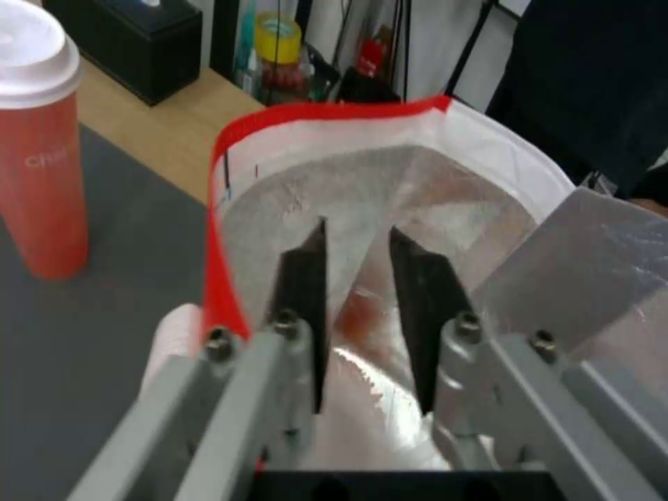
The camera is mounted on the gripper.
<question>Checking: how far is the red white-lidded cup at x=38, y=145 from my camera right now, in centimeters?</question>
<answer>Somewhere near 27 cm.</answer>
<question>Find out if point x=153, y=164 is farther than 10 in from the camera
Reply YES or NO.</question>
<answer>YES</answer>
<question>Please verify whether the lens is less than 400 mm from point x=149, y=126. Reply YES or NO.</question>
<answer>NO</answer>
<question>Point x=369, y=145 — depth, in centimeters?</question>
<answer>Approximately 20 cm.</answer>
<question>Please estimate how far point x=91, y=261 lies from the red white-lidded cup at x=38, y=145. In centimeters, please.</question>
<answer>I get 14 cm.</answer>
